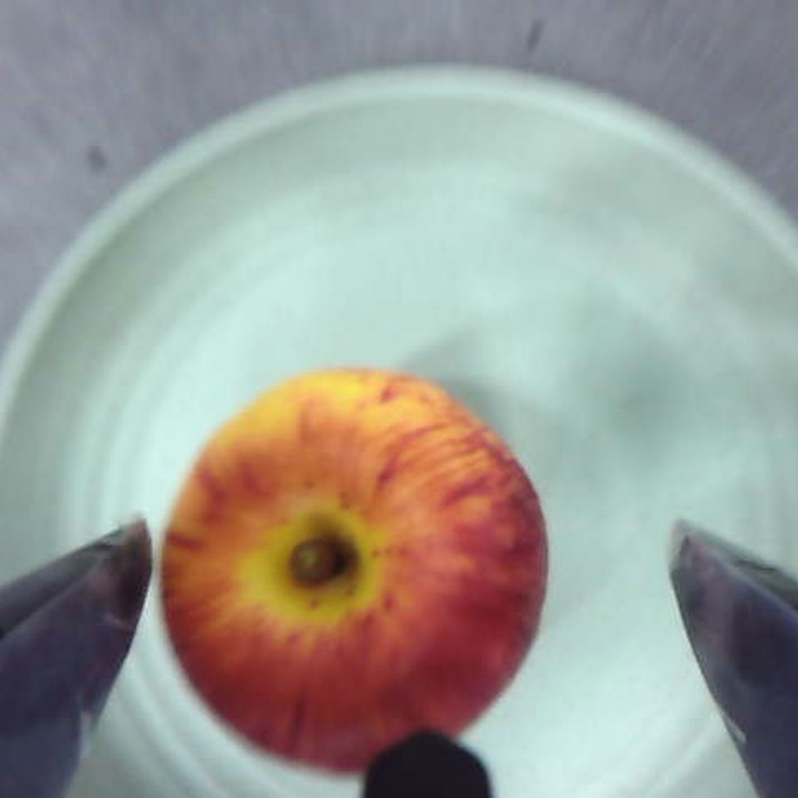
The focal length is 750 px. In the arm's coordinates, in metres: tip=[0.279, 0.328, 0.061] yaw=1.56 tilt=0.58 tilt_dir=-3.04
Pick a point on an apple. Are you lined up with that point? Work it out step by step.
Apple: pixel (356, 547)
Spot straight below the gripper: (414, 541)
Gap right in the picture ≈ -0.008 m
Gap up in the picture ≈ -0.001 m
Picture right, in the arm's axes = (cos(yaw), sin(yaw)) = (cos(1.56), sin(1.56)) = (0.011, 1.000)
Picture up, in the arm's axes = (-sin(yaw), cos(yaw)) = (-1.000, 0.011)
Move = gap right × picture right + gap up × picture up = -0.008 × (0.011, 1.000) + (-0.001) × (-1.000, 0.011) = (0.001, -0.008) m
Target = tip + move = (0.279, 0.328) + (0.001, -0.008) = (0.280, 0.320) m
Length of the move = √(0.001² + (-0.008)²) = 0.008 m
Lined up (within 0.02 m)? 0.008 < 0.02, so yes
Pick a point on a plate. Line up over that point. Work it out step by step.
Plate: pixel (514, 240)
Spot straight below the gripper: (414, 541)
Gap right in the picture ≈ 0.022 m
Gap up in the picture ≈ 0.076 m
Picture right, in the arm's axes = (cos(yaw), sin(yaw)) = (cos(1.56), sin(1.56)) = (0.011, 1.000)
Picture up, in the arm's axes = (-sin(yaw), cos(yaw)) = (-1.000, 0.011)
Move = gap right × picture right + gap up × picture up = 0.022 × (0.011, 1.000) + 0.076 × (-1.000, 0.011) = (-0.076, 0.023) m
Target = tip + move = (0.279, 0.328) + (-0.076, 0.023) = (0.203, 0.351) m
Length of the move = √((-0.076)² + 0.023²) = 0.079 m
Already lined up (within 0.02 m)? 0.079 ≥ 0.02, so no
